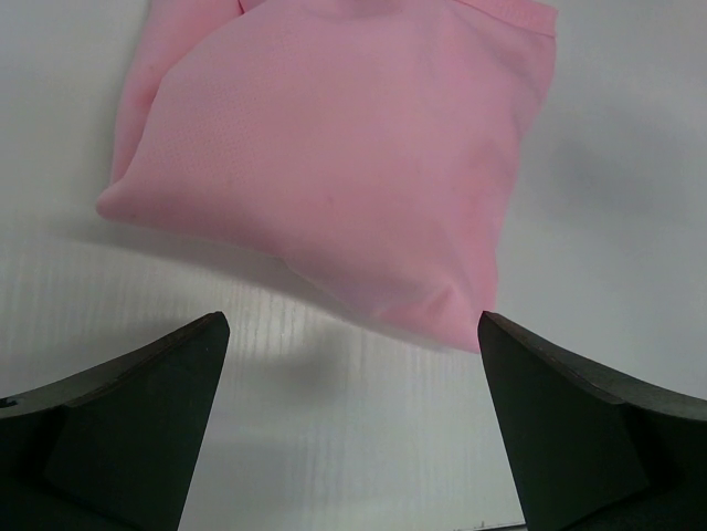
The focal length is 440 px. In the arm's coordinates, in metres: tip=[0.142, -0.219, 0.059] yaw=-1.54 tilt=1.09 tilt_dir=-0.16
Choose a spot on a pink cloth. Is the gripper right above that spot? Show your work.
Pink cloth: pixel (337, 137)
Spot straight below the gripper: (311, 328)
Offset right in the picture ≈ -0.007 m (measured in the arm's xy plane; from this camera angle, the point appears right of the landing spot)
Offset up in the picture ≈ 0.066 m
Picture right, in the arm's axes = (cos(yaw), sin(yaw)) = (cos(-1.54), sin(-1.54)) = (0.031, -1.000)
Picture up, in the arm's axes = (-sin(yaw), cos(yaw)) = (1.000, 0.031)
Move = offset right × picture right + offset up × picture up = -0.007 × (0.031, -1.000) + 0.066 × (1.000, 0.031) = (0.066, 0.009) m
New position = tip + move = (0.142, -0.219) + (0.066, 0.009) = (0.208, -0.210) m
Distance to move = √(0.066² + 0.009²) = 0.067 m
Lined up (within 0.02 m)? 0.067 ≥ 0.02, so no
